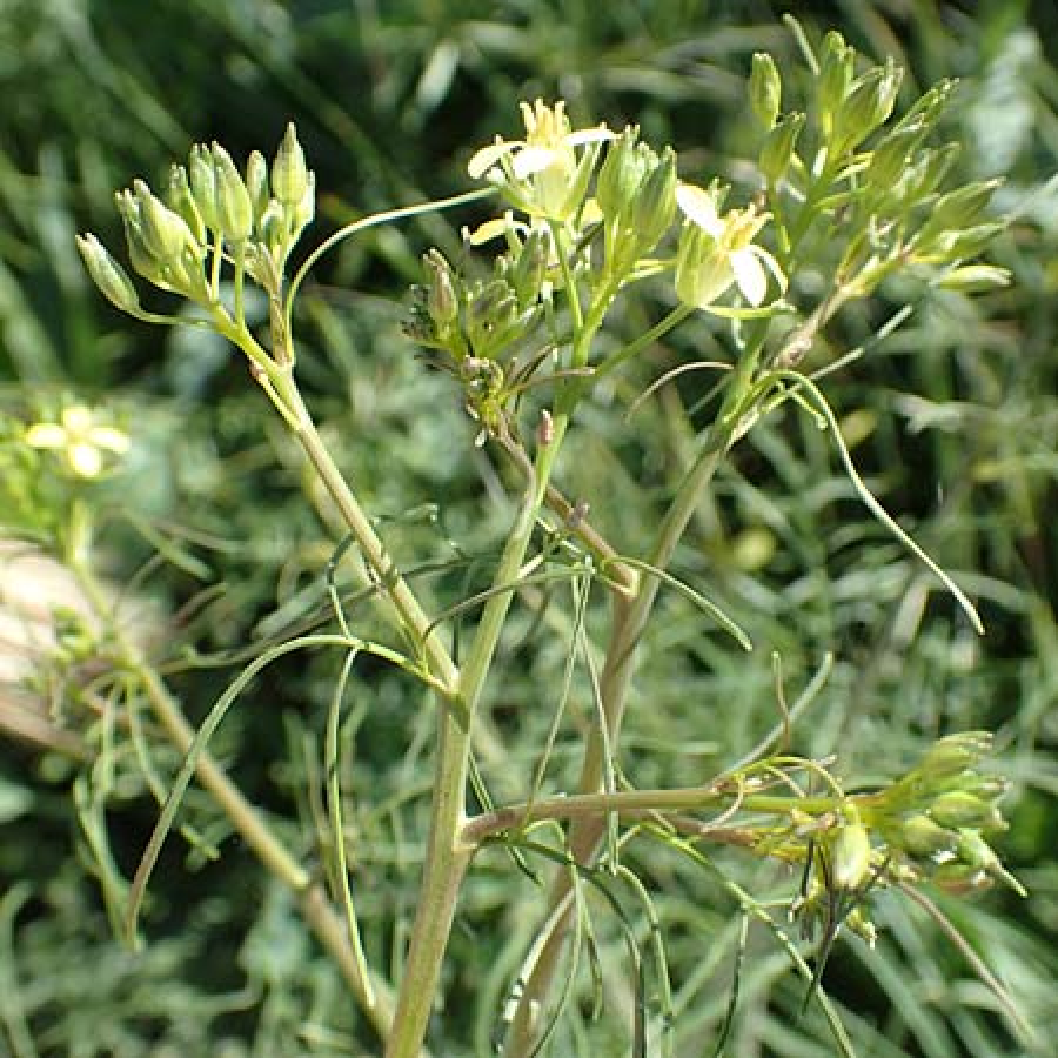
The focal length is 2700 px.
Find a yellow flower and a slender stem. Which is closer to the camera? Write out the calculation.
Yellow flower: pixel (544, 163), depth ≈ 17.6 cm
Slender stem: pixel (243, 809), depth ≈ 23.9 cm
Compare the depths: 17.6 < 23.9
Answer: yellow flower
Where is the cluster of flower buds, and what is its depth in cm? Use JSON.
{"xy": [873, 172], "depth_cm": 18.1}
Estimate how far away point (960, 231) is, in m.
0.189
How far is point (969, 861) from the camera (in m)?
0.162
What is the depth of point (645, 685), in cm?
31.9
